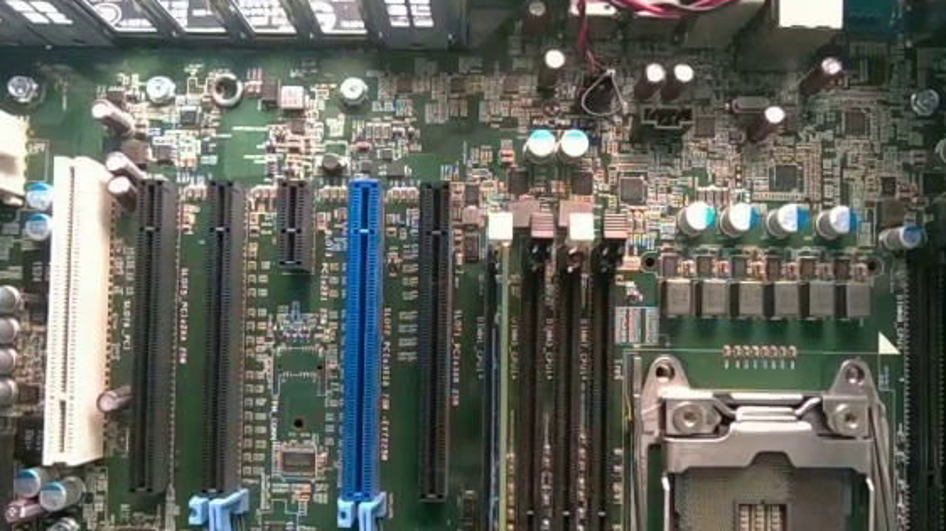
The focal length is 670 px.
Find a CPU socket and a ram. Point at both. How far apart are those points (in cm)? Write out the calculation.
CPU socket: at (759, 528), depth ≈ 19.1 cm
Ram: at (505, 402), depth ≈ 18.9 cm
Offset across the image ≈ 8.2 cm
Depth offset = 19.1 − 18.9 = 0.2 cm
Distance = √(offset across the image² + depth offset²) = √(8.2² + 0.2²) = 8.2 cm
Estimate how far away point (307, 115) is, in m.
0.199
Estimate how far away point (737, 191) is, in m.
0.197
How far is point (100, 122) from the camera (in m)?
0.198
